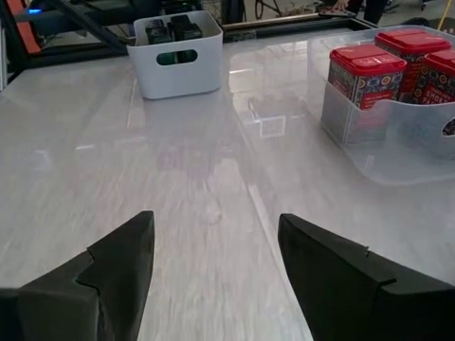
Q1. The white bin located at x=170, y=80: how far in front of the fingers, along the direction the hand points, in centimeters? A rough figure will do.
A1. 38

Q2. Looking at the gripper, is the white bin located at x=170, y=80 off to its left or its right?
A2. left

